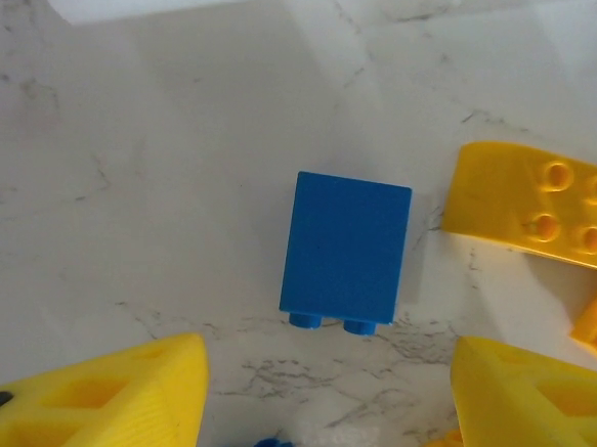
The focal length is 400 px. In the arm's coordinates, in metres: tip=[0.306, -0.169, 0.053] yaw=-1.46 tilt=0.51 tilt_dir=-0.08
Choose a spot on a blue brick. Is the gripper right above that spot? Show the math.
Blue brick: at (347, 251)
Going straight down, the gripper lands at: (323, 333)
Error right in the image ≈ 0.006 m
Error up in the image ≈ 0.025 m
Image right, in the arm's axes = (cos(yaw), sin(yaw)) = (cos(-1.46), sin(-1.46)) = (0.111, -0.994)
Image up, in the arm's axes = (-sin(yaw), cos(yaw)) = (0.994, 0.111)
Move = error right × image right + error up × image up = 0.006 × (0.111, -0.994) + 0.025 × (0.994, 0.111) = (0.026, -0.003) m
Target = tip + move = (0.306, -0.169) + (0.026, -0.003) = (0.332, -0.172) m
Length of the move = √(0.026² + (-0.003)²) = 0.026 m
Lined up (within 0.02 m)? 0.026 ≥ 0.02, so no
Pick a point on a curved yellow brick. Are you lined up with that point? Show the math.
Curved yellow brick: at (540, 204)
Going straight down, the gripper lands at: (323, 333)
Error right in the image ≈ 0.069 m
Error up in the image ≈ 0.039 m
Image right, in the arm's axes = (cos(yaw), sin(yaw)) = (cos(-1.46), sin(-1.46)) = (0.111, -0.994)
Image up, in the arm's axes = (-sin(yaw), cos(yaw)) = (0.994, 0.111)
Move = error right × image right + error up × image up = 0.069 × (0.111, -0.994) + 0.039 × (0.994, 0.111) = (0.046, -0.064) m
Target = tip + move = (0.306, -0.169) + (0.046, -0.064) = (0.352, -0.233) m
Length of the move = √(0.046² + (-0.064)²) = 0.079 m
Lined up (within 0.02 m)? 0.079 ≥ 0.02, so no
